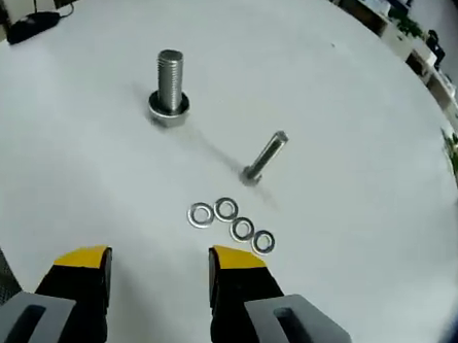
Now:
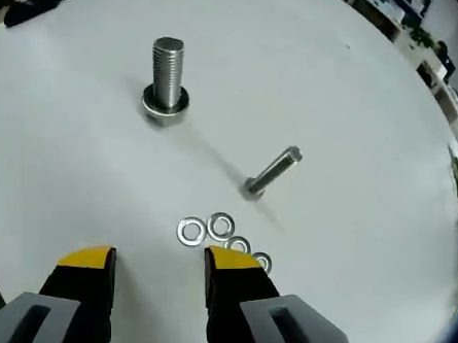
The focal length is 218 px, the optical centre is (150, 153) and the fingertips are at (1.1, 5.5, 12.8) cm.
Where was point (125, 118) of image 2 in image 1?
[132, 122]
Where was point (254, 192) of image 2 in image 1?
[252, 177]
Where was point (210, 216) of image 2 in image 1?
[216, 201]
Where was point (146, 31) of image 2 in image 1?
[145, 44]
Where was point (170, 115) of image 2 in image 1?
[173, 117]
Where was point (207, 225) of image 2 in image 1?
[213, 209]
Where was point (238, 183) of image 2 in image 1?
[237, 172]
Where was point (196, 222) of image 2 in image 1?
[204, 207]
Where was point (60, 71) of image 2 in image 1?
[67, 84]
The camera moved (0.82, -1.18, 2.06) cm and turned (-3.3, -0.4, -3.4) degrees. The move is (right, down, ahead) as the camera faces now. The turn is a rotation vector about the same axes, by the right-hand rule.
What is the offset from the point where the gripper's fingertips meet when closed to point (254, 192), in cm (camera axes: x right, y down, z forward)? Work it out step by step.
Match in image 1: (252, 177)
Lens distortion: large, but it has little effect on this depth
Corrected for the turn = (252, 177) rotated by (3.3, 0.4, 3.4) degrees = (252, 170)
Parallax in y = 170 - 192 = -22 px
Pixels from centre = 170 - 153 = 17 px
Depth = (focal length * move down - pixels from centre * move ahead) / parallax = (218 * (-1.18) - 17 * 2.06) / (-22) = (-257.24 - 35.02) / (-22) = -292.26 / (-22) = 13.3 cm
Right of the camera ~ 7.0 cm
Down from the camera ~ 2.6 cm
From the fingertips = (right, down, depth) - fingertips = (7.0, 2.6, 13.3) - (1.1, 5.5, 12.8) = (5.9, -2.9, 0.5) cm
Would the fingertips close on that exact spot? no
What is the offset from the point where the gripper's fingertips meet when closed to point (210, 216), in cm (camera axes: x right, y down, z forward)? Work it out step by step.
Match in image 1: (216, 201)
Lens distortion: small
Corrected for the turn = (216, 201) rotated by (3.3, 0.4, 3.4) degrees = (214, 192)
Parallax in y = 192 - 216 = -24 px
Pixels from centre = 192 - 153 = 39 px
Depth = (focal length * move down - pixels from centre * move ahead) / parallax = (218 * (-1.18) - 39 * 2.06) / (-24) = (-257.24 - 80.34) / (-24) = -337.58 / (-24) = 14.1 cm
Right of the camera ~ 4.1 cm
Down from the camera ~ 4.3 cm
From the fingertips = (right, down, depth) - fingertips = (4.1, 4.3, 14.1) - (1.1, 5.5, 12.8) = (3.0, -1.2, 1.3) cm
Would the fingertips close on that exact spot? maybe
